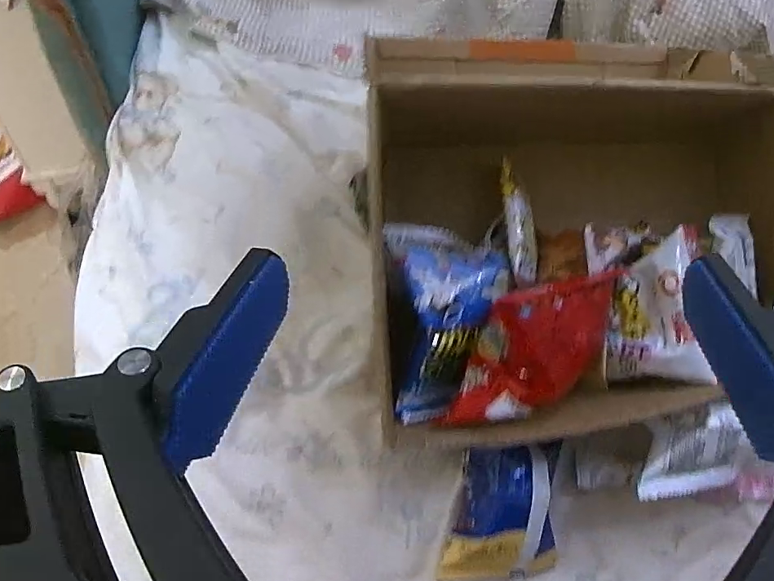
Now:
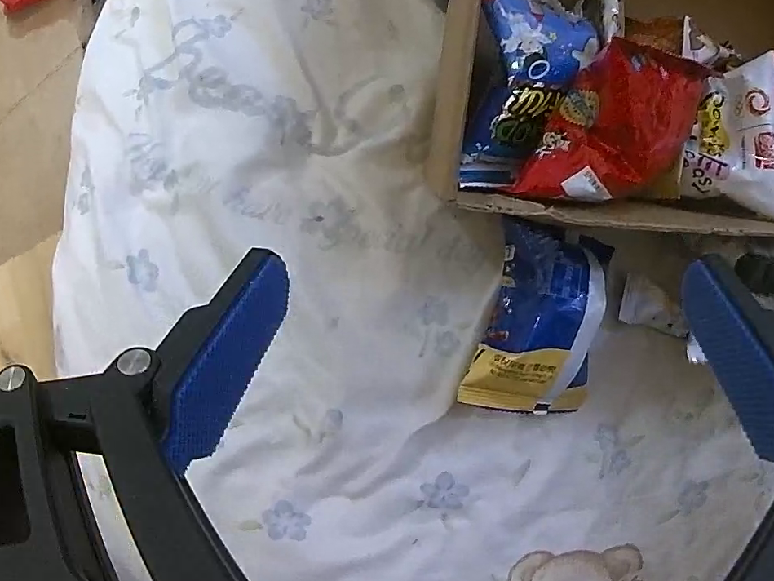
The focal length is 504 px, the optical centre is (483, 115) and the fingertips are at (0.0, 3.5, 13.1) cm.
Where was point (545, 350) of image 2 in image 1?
[505, 532]
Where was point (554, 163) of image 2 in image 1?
[476, 396]
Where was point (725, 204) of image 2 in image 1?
[652, 381]
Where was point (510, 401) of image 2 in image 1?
[486, 574]
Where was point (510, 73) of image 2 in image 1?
[427, 325]
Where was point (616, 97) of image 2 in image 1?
[519, 337]
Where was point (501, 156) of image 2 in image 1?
[434, 392]
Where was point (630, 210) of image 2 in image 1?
[558, 411]
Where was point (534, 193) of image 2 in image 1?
[464, 421]
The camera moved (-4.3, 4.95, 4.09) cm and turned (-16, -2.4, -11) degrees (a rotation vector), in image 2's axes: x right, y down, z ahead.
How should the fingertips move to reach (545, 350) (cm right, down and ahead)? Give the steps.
Same point in image 1: (505, 532)
Lens distortion: too large to triangulate
Depth: about 20.4 cm
Right of the camera: about 2.8 cm
Down from the camera: about 10.4 cm
Offset = (right, down, depth) - fingertips = (2.8, 10.4, 20.4) - (0.0, 3.5, 13.1) = (2.8, 6.9, 7.3) cm
Is that point where the fingertips would close? no
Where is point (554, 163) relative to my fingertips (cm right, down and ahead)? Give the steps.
Same point in image 1: (476, 396)
Lens distortion: too large to triangulate
Depth: about 21.0 cm
Right of the camera = (x - centre x) * depth / focal length = (554 - 483) * 21.0 / 504 = 3.0 cm
Down from the camera = (y - centre y) * depth / focal length = (163 - 115) * 21.0 / 504 = 2.0 cm
Offset = (right, down, depth) - fingertips = (3.0, 2.0, 21.0) - (0.0, 3.5, 13.1) = (3.0, -1.5, 7.9) cm
Is that point where the fingertips would close? no
